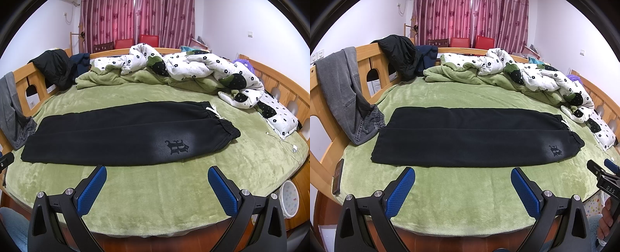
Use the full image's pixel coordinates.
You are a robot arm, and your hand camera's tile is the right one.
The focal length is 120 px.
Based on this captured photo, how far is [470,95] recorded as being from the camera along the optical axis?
0.678 metres

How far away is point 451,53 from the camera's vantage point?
902mm

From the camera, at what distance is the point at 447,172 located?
1.042 ft

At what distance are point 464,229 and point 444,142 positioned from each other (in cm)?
26.5

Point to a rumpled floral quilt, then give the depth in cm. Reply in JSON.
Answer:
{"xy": [532, 78], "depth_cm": 66.5}

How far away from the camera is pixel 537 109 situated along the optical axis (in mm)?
635

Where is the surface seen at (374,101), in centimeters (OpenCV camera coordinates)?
(-53.9, -20.3, 55.6)

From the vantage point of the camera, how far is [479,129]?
437mm

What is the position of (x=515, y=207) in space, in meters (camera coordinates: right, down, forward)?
(0.136, 0.189, 0.248)

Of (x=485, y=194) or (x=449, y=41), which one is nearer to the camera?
(x=485, y=194)

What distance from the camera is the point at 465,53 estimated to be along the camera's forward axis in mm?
933

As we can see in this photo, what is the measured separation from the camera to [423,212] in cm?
22.8

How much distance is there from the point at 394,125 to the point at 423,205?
339 millimetres

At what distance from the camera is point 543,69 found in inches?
26.45

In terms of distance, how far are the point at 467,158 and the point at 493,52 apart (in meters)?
0.821

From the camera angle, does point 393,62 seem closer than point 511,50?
Yes

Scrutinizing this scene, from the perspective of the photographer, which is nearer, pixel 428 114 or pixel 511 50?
pixel 428 114

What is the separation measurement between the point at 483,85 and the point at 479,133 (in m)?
0.554
